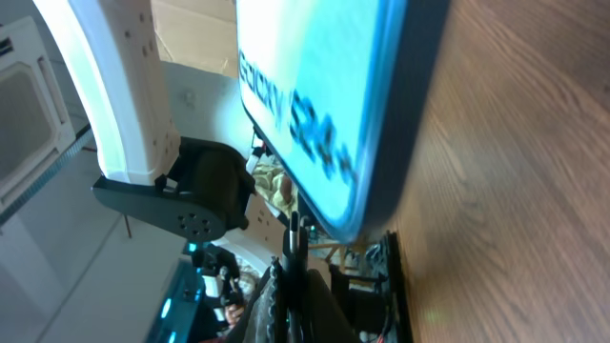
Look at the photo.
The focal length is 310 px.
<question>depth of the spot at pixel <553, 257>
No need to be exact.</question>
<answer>0.27 m</answer>
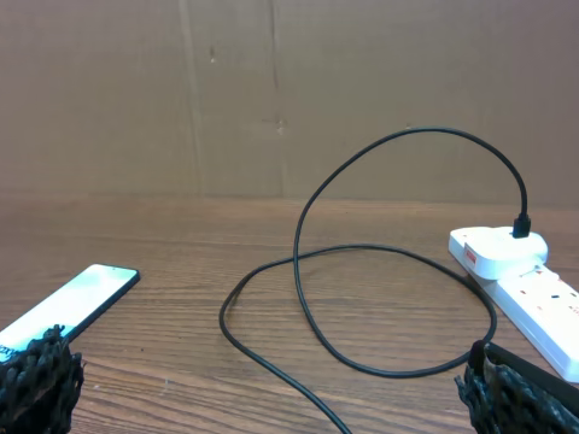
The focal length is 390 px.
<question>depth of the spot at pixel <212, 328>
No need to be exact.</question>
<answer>0.38 m</answer>
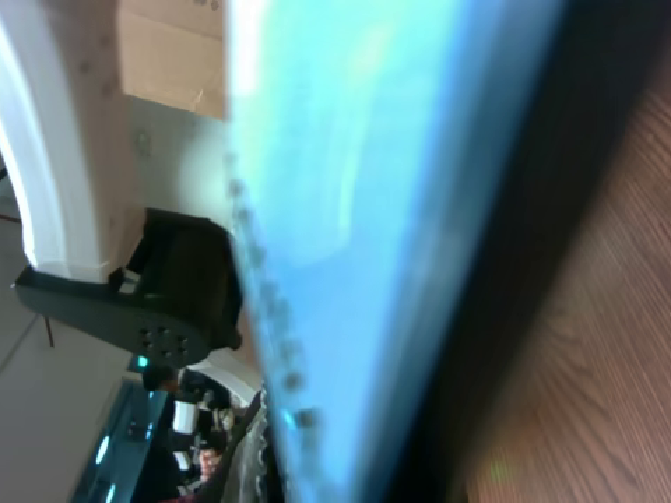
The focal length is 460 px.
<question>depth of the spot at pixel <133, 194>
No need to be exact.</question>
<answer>0.26 m</answer>
